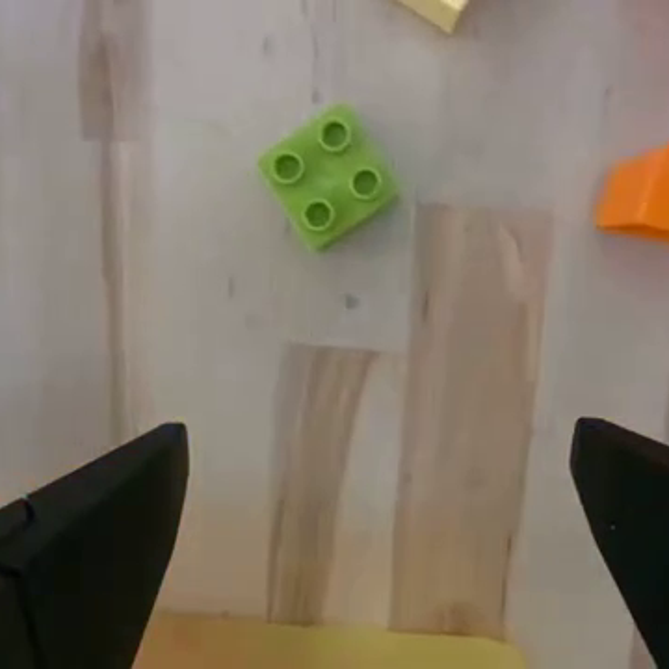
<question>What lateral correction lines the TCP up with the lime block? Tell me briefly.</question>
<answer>From here, 1.0 cm left.</answer>
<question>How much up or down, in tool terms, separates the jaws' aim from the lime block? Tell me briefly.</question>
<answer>4.1 cm up relative to the gripper axis.</answer>
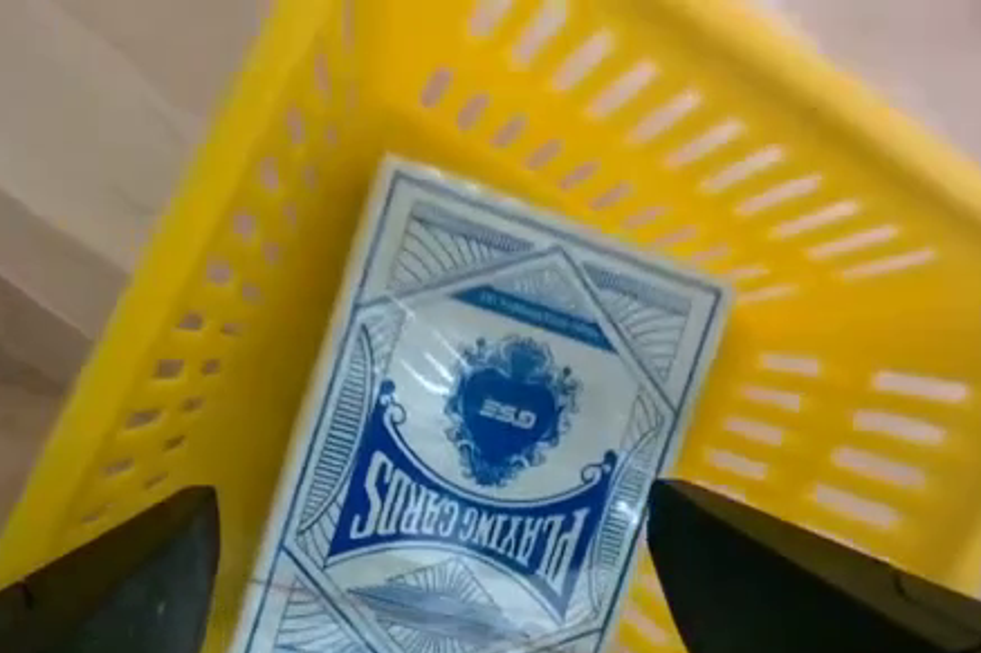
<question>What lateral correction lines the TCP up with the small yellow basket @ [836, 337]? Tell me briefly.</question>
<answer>From here, 6.8 cm right.</answer>
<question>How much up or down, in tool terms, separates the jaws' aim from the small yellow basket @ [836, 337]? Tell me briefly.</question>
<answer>2.1 cm up relative to the gripper axis.</answer>
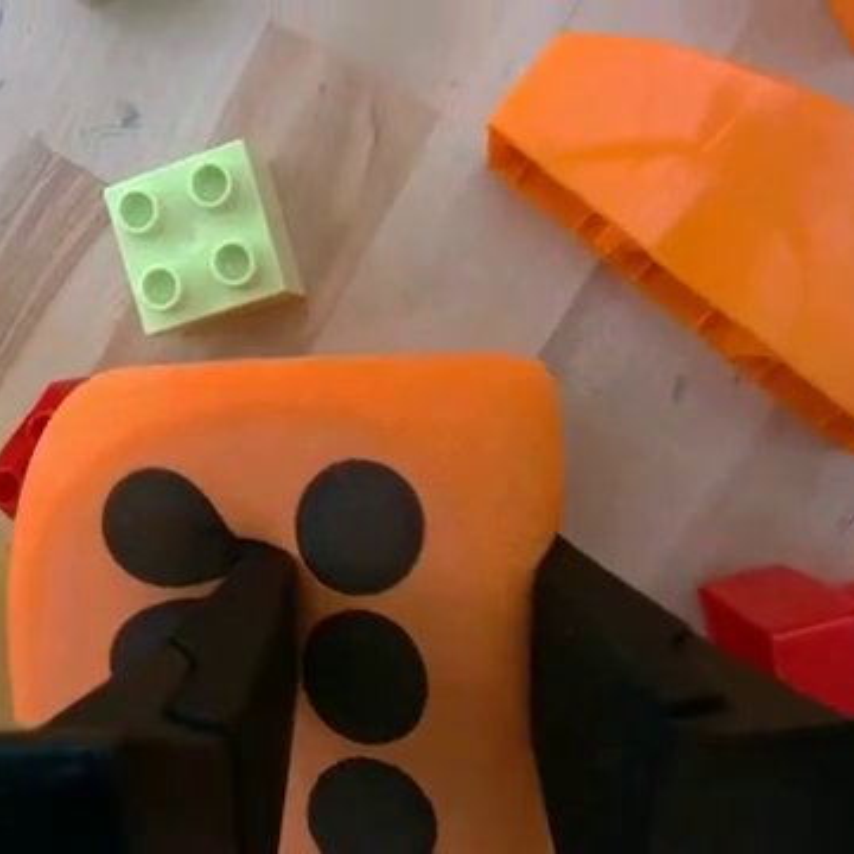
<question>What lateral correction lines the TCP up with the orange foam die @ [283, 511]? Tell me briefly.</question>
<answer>From here, 1.5 cm left.</answer>
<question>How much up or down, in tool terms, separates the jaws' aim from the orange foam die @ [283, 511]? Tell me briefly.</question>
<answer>1.5 cm up relative to the gripper axis.</answer>
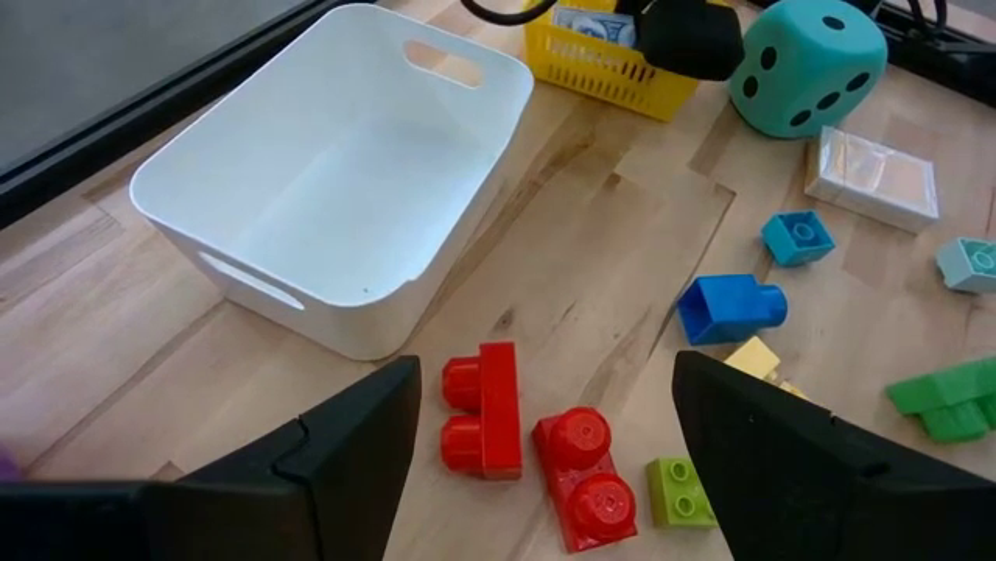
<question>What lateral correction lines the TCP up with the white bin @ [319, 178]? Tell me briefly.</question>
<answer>From here, 13.5 cm left.</answer>
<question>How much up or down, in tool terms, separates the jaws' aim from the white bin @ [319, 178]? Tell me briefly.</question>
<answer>0.7 cm up relative to the gripper axis.</answer>
